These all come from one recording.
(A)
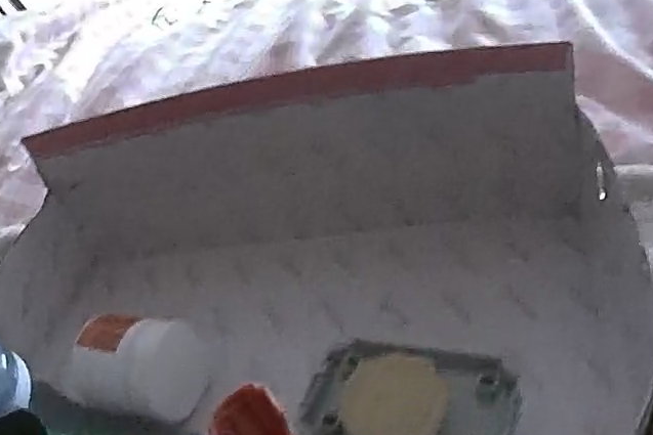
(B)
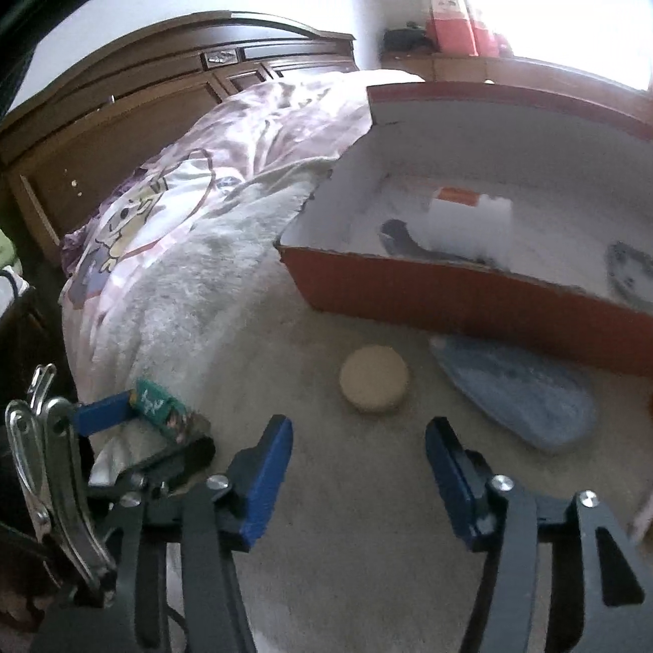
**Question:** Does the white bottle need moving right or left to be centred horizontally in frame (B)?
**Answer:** Left

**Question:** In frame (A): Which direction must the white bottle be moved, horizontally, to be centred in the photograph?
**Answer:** Right

